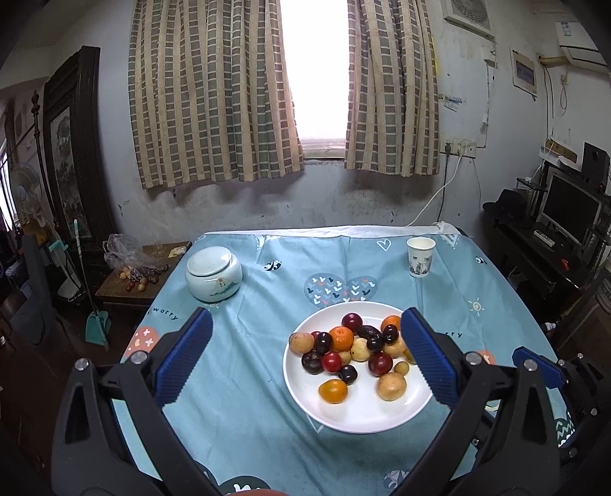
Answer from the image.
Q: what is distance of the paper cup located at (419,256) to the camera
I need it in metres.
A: about 0.499 metres
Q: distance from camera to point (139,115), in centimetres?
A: about 84.4 centimetres
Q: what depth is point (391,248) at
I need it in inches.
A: about 24.5 inches
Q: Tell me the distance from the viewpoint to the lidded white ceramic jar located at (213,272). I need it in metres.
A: about 0.464 metres
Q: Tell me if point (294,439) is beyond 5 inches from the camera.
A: yes
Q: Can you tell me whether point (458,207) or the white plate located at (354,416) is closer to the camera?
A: the white plate located at (354,416)
